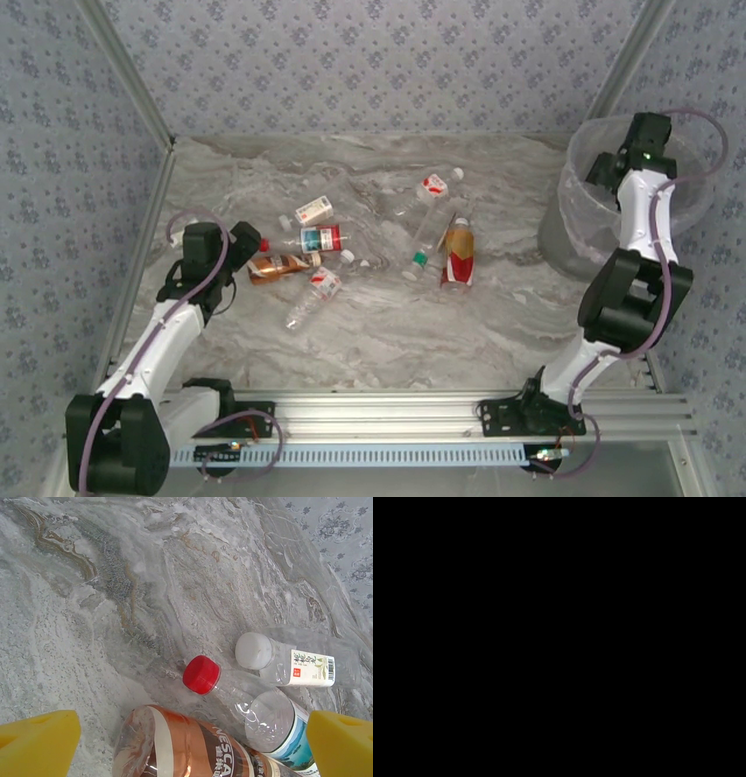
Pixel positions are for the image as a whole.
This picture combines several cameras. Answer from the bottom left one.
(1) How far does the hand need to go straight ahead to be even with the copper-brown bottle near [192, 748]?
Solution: about 3.8 cm
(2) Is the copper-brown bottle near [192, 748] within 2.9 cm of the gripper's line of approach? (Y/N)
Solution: N
